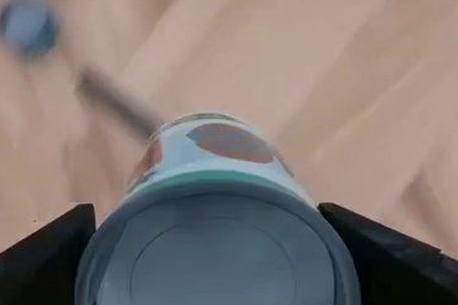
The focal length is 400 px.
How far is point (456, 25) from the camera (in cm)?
25.1
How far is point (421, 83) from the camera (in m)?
0.248
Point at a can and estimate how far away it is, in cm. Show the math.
Location: (217, 289)
Endpoints: (89, 241), (341, 241)
Size in pixels = 341 - 89 = 252 px
Real size: about 5.5 cm
Depth = focal length * real size / size in pixels = 400 * 5.5 / 252 = 8.7 cm
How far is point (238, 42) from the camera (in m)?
0.276
